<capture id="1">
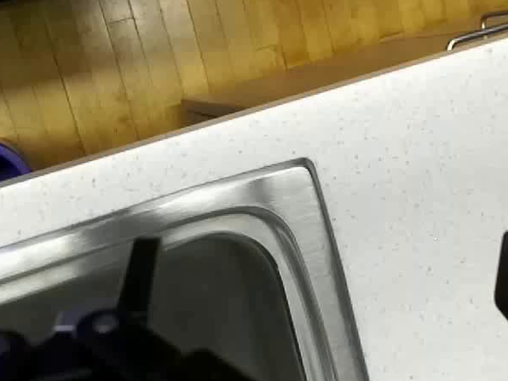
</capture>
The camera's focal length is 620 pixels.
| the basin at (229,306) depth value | 606 mm |
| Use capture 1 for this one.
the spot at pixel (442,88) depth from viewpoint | 505 mm |
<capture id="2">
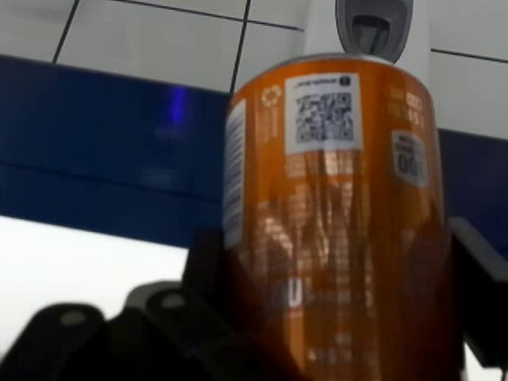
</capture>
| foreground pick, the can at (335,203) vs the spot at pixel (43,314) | The spot at pixel (43,314) |
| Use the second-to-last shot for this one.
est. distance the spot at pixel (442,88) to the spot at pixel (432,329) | 202 mm |
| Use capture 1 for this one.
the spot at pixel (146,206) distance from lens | 448 mm |
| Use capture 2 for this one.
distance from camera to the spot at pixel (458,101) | 721 mm |
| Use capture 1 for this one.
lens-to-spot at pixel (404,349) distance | 534 mm |
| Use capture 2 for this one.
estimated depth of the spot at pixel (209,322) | 111 mm |
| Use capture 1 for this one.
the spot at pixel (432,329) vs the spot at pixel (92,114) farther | The spot at pixel (92,114) |
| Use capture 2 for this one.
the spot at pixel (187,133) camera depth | 251 mm |
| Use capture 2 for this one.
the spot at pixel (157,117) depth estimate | 253 mm |
